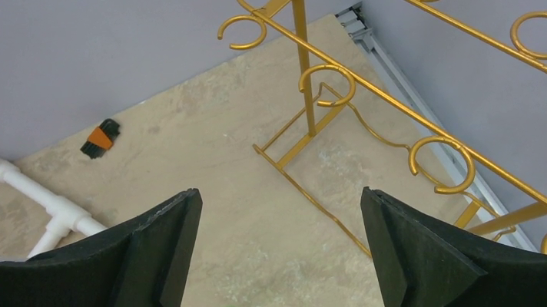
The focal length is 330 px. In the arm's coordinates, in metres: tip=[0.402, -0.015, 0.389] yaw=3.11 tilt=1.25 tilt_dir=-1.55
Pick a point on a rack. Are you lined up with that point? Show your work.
Rack: pixel (266, 11)
Where the gripper would land if lowered vertically: (326, 251)
Offset right in the image: about -0.017 m
Offset up in the image: about 0.140 m
Image right, in the arm's axes = (cos(yaw), sin(yaw)) = (cos(3.11), sin(3.11)) = (-1.000, 0.032)
Image up, in the arm's axes = (-sin(yaw), cos(yaw)) = (-0.032, -1.000)
Move = offset right * image right + offset up * image up = -0.017 * (-1.000, 0.032) + 0.140 * (-0.032, -1.000) = (0.013, -0.141) m
Goal = tip + move = (0.402, -0.015) + (0.013, -0.141) = (0.415, -0.156) m
Length of the move = sqrt(0.013^2 + (-0.141)^2) = 0.142 m
Lined up (within 0.02 m)? 0.142 >= 0.02, so no
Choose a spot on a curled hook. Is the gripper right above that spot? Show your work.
Curled hook: pixel (536, 14)
Where the gripper would land if lowered vertically: (326, 251)
Offset right in the image: about 0.157 m
Offset up in the image: about 0.115 m
Image right, in the arm's axes = (cos(yaw), sin(yaw)) = (cos(3.11), sin(3.11)) = (-1.000, 0.032)
Image up, in the arm's axes = (-sin(yaw), cos(yaw)) = (-0.032, -1.000)
Move = offset right * image right + offset up * image up = 0.157 * (-1.000, 0.032) + 0.115 * (-0.032, -1.000) = (-0.161, -0.110) m
Goal = tip + move = (0.402, -0.015) + (-0.161, -0.110) = (0.241, -0.125) m
Length of the move = sqrt((-0.161)^2 + (-0.110)^2) = 0.195 m
Lined up (within 0.02 m)? 0.195 >= 0.02, so no
